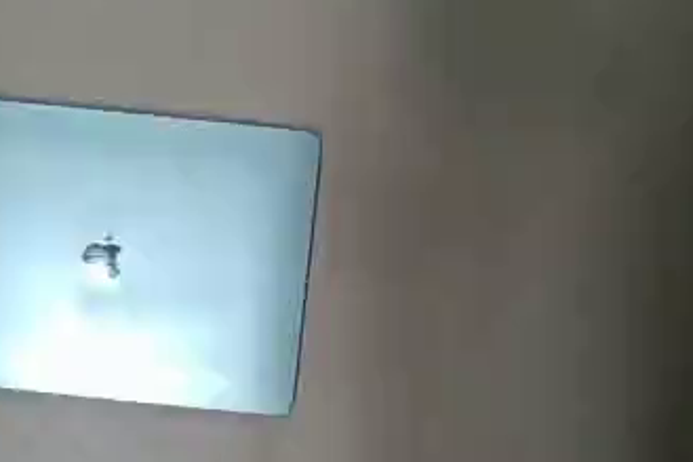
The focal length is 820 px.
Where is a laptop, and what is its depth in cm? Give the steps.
Pixel: (95, 252)
Endpoints: (88, 395), (117, 112)
Size in pixels = √((117 - 88)² + (395 - 112)²) = 284 px
True size ≈ 21.3 cm
Distance from the camera = focal length × true size / size in pixels = 820 × 21.3 / 284 = 61.5 cm
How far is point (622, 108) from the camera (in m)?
0.602
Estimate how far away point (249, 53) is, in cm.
60.0
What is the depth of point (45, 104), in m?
0.603
